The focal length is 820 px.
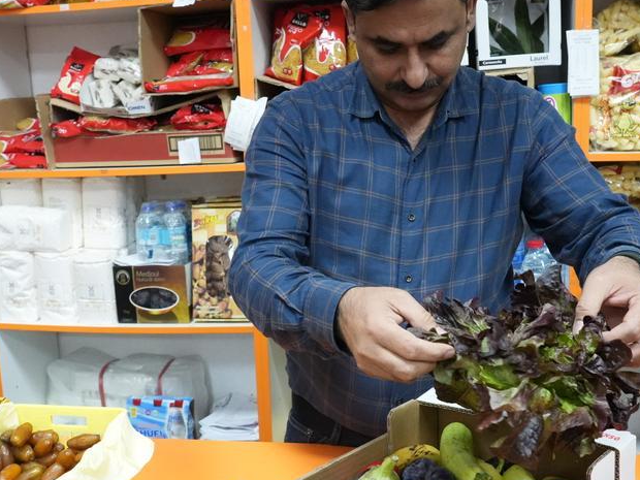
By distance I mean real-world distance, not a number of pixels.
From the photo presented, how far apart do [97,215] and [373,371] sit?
1898mm

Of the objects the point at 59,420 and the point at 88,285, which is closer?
the point at 59,420

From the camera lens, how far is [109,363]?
312 cm

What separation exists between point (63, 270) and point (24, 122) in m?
0.57

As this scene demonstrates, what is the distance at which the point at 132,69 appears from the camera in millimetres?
2676

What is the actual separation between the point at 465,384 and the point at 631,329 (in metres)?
0.25

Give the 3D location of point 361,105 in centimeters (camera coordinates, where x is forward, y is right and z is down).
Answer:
(160, 8, -26)

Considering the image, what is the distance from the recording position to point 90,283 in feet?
9.09

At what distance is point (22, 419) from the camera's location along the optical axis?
140 centimetres

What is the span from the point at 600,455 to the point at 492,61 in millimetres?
1562

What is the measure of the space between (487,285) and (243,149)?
1.18 meters

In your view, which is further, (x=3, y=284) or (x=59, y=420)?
(x=3, y=284)

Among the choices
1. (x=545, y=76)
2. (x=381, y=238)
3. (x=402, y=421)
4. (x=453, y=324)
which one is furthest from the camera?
(x=545, y=76)

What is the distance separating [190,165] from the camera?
104 inches

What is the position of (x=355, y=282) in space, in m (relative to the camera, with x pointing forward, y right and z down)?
(1.56, 0.07, 0.08)

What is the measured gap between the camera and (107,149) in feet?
8.83

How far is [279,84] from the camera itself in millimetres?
2578

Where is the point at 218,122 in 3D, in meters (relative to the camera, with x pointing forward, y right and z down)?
(2.62, -0.33, -0.37)

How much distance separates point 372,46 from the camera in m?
1.42

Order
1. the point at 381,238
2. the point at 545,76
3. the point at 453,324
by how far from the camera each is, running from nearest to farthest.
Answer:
the point at 453,324 < the point at 381,238 < the point at 545,76

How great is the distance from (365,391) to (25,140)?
1728 mm

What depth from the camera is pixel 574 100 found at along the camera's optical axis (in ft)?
7.99
